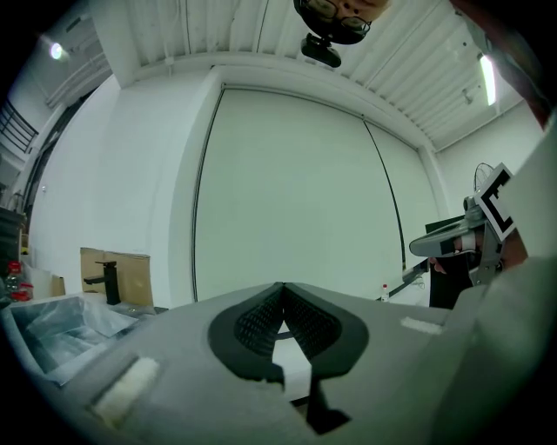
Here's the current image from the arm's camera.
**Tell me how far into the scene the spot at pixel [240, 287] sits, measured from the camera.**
63.9 centimeters

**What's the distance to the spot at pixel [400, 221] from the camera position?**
107.8 centimeters

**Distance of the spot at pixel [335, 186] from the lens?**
92.7 centimeters

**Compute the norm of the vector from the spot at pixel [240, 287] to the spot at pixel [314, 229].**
55.2 centimeters

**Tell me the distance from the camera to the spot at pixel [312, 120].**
104.4 centimeters

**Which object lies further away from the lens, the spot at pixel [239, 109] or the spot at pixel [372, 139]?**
The spot at pixel [372, 139]

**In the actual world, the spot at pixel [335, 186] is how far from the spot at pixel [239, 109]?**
100.9 centimeters

